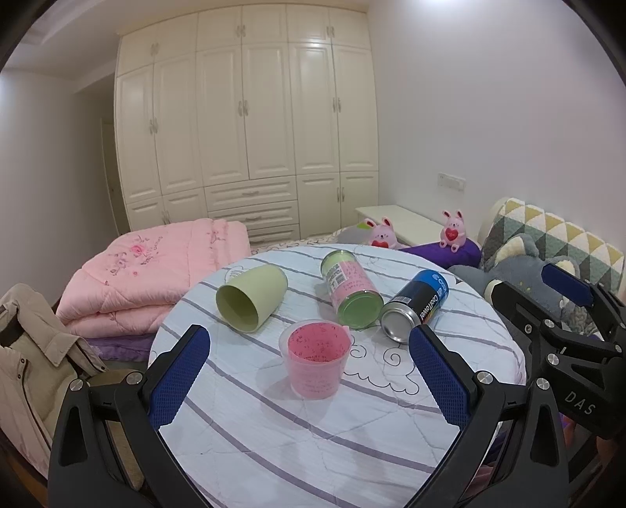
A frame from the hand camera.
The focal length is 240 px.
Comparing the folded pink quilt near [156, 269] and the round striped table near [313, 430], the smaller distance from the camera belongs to the round striped table.
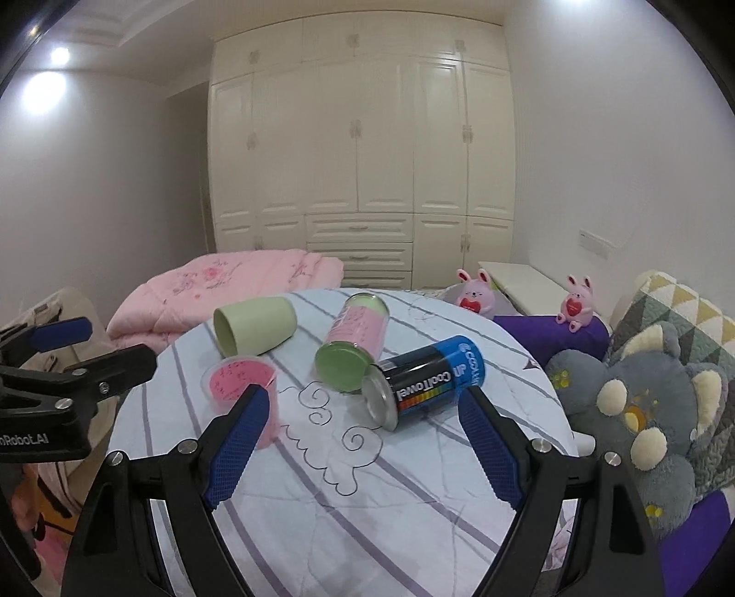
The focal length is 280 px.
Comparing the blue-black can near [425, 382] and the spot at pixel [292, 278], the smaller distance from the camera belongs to the blue-black can near [425, 382].
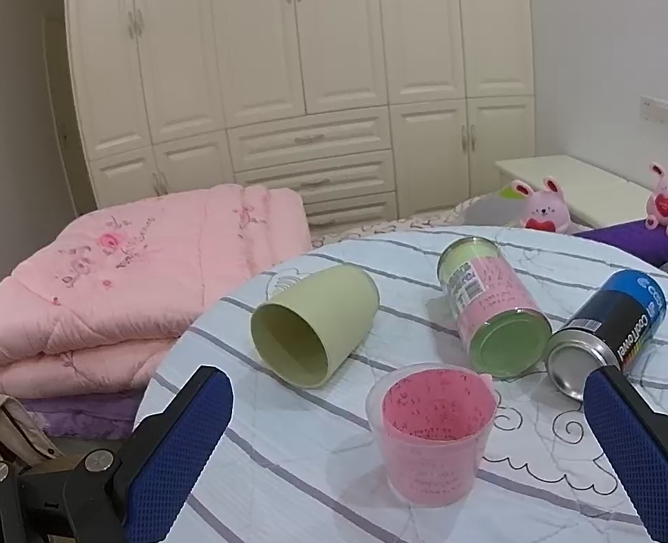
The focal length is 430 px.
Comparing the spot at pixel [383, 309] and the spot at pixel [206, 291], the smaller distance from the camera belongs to the spot at pixel [383, 309].
